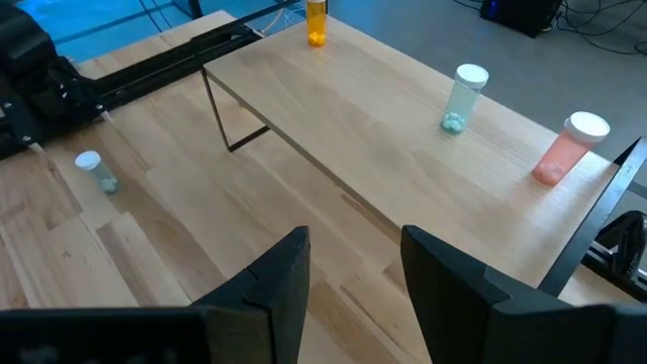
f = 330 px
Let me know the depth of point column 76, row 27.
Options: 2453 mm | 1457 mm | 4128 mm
2453 mm
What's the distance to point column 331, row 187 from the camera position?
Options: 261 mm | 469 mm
469 mm
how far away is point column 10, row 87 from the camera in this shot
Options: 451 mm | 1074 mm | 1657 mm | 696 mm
451 mm
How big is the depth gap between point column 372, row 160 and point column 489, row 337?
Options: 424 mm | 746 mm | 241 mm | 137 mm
241 mm
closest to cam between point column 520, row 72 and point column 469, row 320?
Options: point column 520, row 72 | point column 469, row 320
point column 469, row 320
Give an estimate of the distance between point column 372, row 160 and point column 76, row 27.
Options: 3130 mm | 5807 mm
3130 mm
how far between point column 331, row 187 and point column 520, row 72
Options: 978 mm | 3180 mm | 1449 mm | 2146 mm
2146 mm
